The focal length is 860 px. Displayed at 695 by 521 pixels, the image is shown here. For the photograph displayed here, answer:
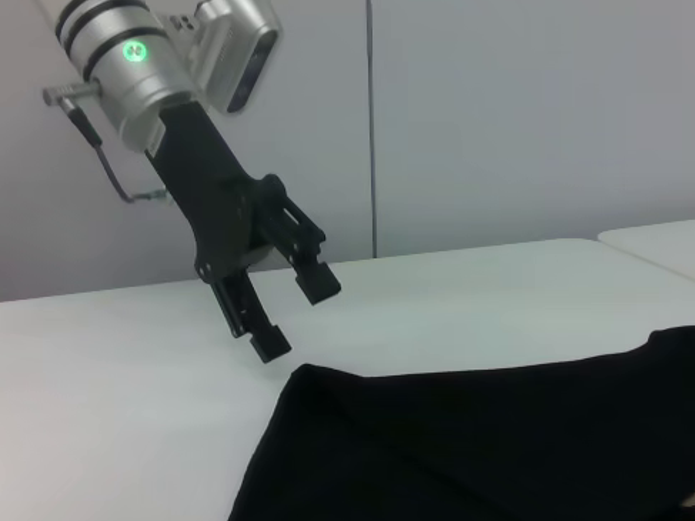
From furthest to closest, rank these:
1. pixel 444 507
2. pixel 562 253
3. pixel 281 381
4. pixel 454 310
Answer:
1. pixel 562 253
2. pixel 454 310
3. pixel 281 381
4. pixel 444 507

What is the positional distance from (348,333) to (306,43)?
0.301m

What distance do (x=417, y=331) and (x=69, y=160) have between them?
1.139 ft

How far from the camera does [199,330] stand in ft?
2.023

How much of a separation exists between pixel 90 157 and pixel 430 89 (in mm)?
312

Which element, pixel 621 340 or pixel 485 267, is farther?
pixel 485 267

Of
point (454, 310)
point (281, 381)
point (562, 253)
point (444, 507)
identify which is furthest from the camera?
point (562, 253)

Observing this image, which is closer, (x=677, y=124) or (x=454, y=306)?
(x=454, y=306)

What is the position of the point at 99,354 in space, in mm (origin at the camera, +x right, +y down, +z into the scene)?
(-164, 62, 580)

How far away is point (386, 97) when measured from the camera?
0.804 meters

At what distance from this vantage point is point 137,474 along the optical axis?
424 mm

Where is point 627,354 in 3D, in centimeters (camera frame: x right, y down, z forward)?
(17.1, 5.8, 52.6)

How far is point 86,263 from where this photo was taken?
77.3 cm

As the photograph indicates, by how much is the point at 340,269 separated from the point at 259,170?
12.3 cm

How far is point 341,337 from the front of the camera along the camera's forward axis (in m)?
0.594

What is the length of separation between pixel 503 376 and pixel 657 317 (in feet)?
0.555

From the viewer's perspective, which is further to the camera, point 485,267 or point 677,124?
point 677,124

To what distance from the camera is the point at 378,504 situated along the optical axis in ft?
1.243

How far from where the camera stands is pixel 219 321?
0.631 m

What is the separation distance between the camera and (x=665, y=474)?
397 millimetres

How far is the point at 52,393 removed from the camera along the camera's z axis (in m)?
0.523

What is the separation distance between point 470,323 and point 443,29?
32.1 centimetres

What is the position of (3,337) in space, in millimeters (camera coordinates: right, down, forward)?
(-240, 54, 615)
